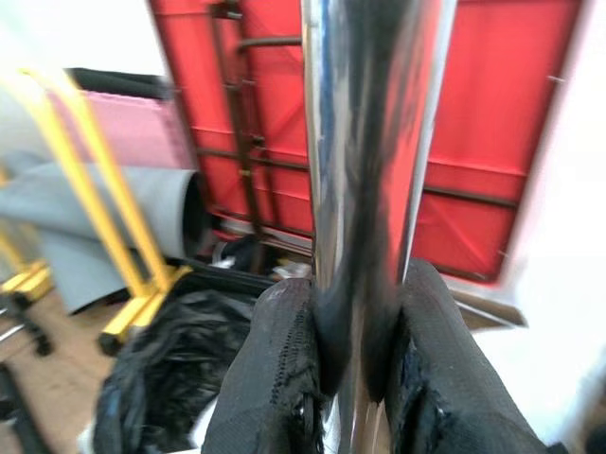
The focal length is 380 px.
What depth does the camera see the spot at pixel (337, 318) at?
6.9 cm
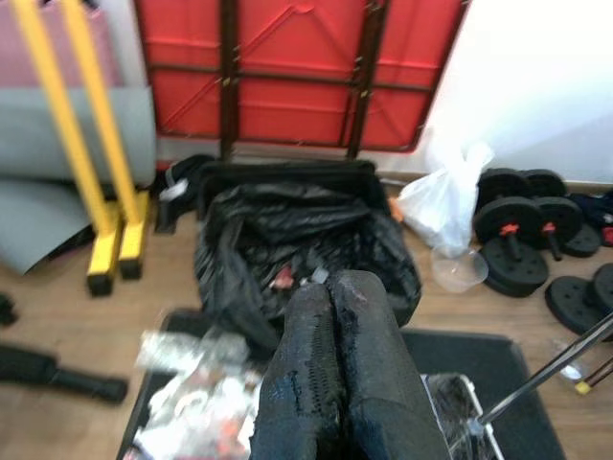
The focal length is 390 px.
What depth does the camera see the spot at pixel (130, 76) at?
111.3 cm
